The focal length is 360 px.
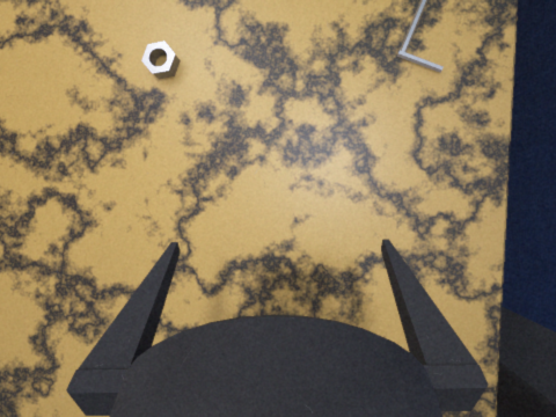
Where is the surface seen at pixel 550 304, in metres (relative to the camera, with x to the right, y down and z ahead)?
(0.456, 0.160, 0.590)

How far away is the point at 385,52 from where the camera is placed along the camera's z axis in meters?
0.231

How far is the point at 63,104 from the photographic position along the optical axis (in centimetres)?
25.1

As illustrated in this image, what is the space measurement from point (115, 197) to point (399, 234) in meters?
0.189

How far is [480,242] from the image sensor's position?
0.730 ft

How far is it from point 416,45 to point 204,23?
14.0 centimetres

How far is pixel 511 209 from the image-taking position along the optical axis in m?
0.727

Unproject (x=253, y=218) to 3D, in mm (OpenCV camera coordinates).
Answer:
(-16, 7, 237)

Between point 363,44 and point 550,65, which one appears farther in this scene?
point 550,65

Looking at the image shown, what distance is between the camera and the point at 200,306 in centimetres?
23.9

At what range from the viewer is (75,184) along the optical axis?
0.249 metres

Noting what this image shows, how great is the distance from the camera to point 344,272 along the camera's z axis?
230 mm

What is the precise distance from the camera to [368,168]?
0.755 ft

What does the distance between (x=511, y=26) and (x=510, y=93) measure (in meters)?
0.043

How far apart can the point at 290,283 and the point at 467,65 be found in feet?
0.587
